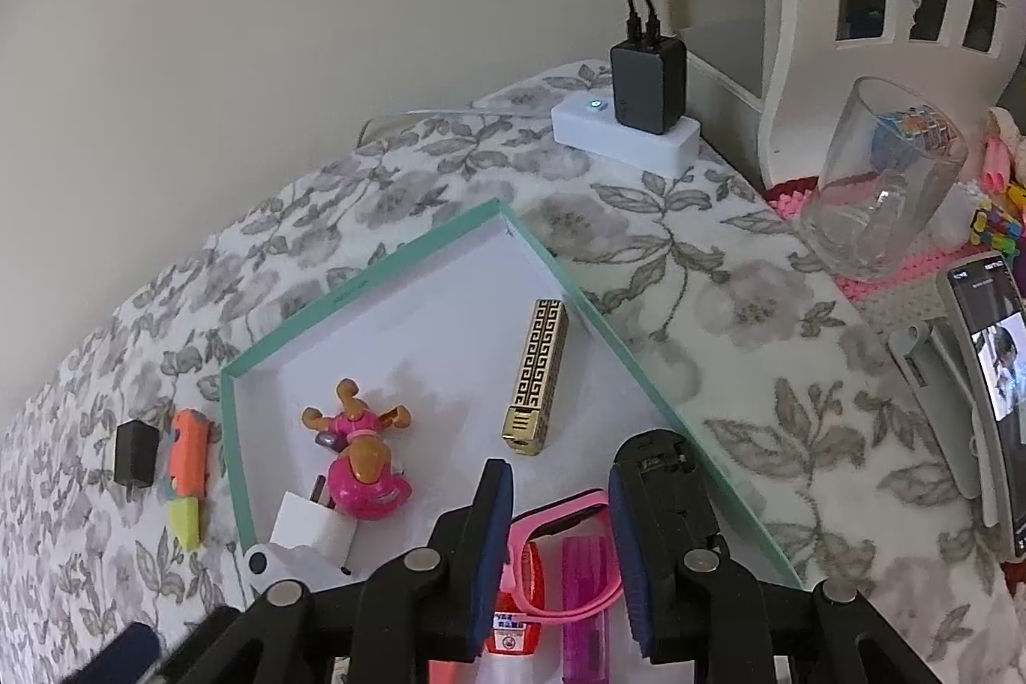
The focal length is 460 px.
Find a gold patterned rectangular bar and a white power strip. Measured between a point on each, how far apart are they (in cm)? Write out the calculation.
Gold patterned rectangular bar: pixel (524, 430), depth: about 20.9 cm
White power strip: pixel (583, 118), depth: about 32.3 cm
Difference across the image: about 21.8 cm
Depth difference = 32.3 - 20.9 = 11.4 cm
Straight-line distance = sqrt(difference across the image^2 + depth difference^2) = sqrt(21.8^2 + 11.4^2) = 24.6 cm
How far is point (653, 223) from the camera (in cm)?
29.3
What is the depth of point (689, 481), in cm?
18.2
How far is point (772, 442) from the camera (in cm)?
20.6
